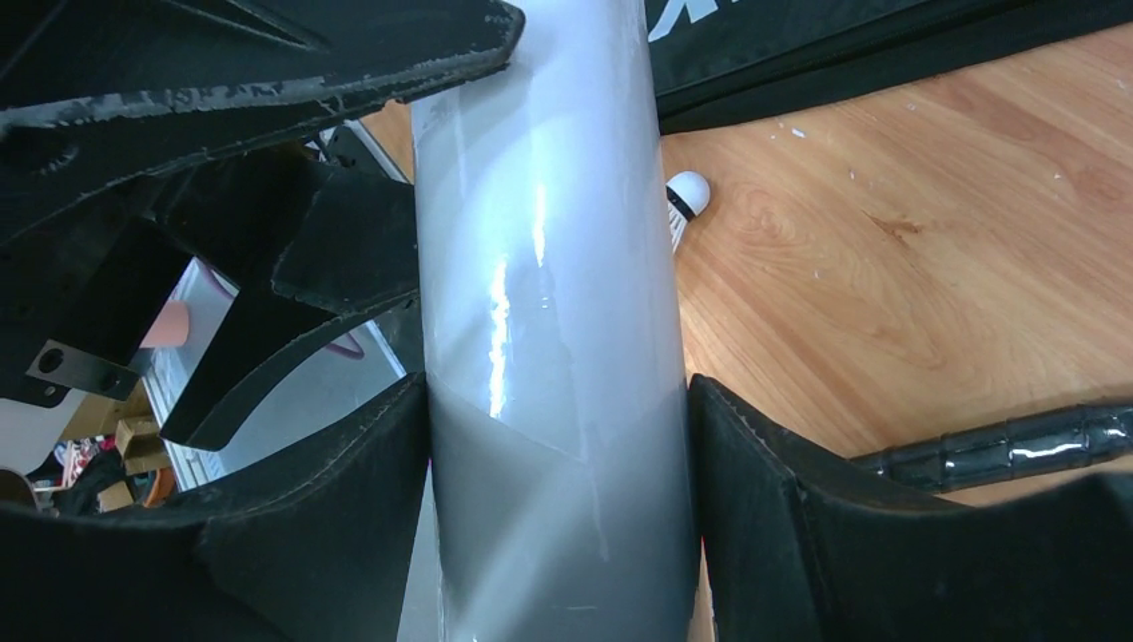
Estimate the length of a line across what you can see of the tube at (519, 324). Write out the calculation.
True span ≈ 5.6 cm
Edges: (424, 331), (678, 315)
Span in the image = √((678 - 424)² + (331 - 315)²) = 255 px
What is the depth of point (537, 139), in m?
0.12
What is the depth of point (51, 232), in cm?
11.6
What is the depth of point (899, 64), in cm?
27.8
